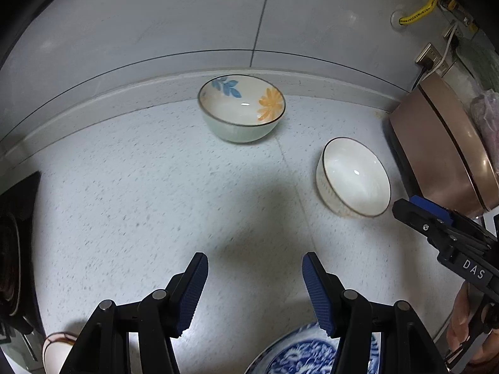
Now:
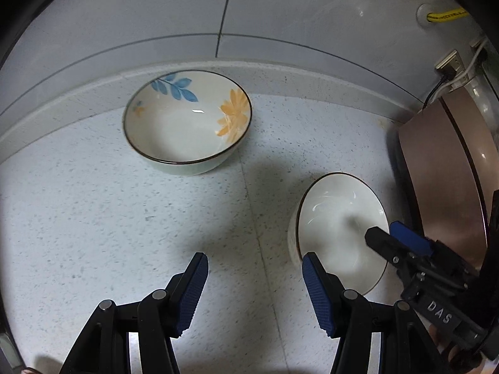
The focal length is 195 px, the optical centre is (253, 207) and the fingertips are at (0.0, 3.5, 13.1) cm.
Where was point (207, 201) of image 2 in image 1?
[256, 162]
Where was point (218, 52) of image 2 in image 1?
[252, 63]
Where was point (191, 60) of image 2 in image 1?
[233, 68]
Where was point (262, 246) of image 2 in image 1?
[299, 193]
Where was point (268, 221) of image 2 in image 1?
[301, 175]
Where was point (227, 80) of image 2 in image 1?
[263, 82]
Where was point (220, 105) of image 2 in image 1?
[258, 100]
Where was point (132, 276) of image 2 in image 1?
[199, 217]
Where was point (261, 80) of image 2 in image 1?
[283, 84]
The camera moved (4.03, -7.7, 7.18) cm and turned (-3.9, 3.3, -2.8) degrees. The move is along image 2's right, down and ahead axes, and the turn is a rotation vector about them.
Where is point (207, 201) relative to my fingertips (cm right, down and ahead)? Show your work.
Match in image 1: (256, 162)
Lens distortion: small
Corrected for the turn = (256, 162) rotated by (3.9, -3.3, 2.8) degrees = (247, 148)
Parallax in y = 148 - 201 = -53 px
Pixels from centre = 148 - 207 = -59 px
Depth = (focal length · move down - pixels from centre · move ahead) / parallax = (195 · (-7.7) - (-59) · 7.18) / (-53) = (-1501.5 - (-423.62)) / (-53) = -1077.88 / (-53) = 20.3 cm
Right of the camera = (x - centre x) · depth / focal length = (207 - 253) · 20.3 / 195 = -4.8 cm
Down from the camera = (y - centre y) · depth / focal length = (201 - 207) · 20.3 / 195 = -0.6 cm
Offset = (right, down, depth) - fingertips = (-4.8, -0.6, 20.3) - (0.0, 3.5, 13.1) = (-4.8, -4.1, 7.2) cm
Between the fingers? no
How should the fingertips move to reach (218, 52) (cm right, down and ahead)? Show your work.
Match in image 1: (252, 63)
Lens distortion: too large to triangulate
Depth by eye ≈ 19.9 cm
Right of the camera ≈ -4.7 cm
Down from the camera ≈ -20.9 cm
Offset = (right, down, depth) - fingertips = (-4.7, -20.9, 19.9) - (0.0, 3.5, 13.1) = (-4.7, -24.4, 6.8) cm
Between the fingers? no
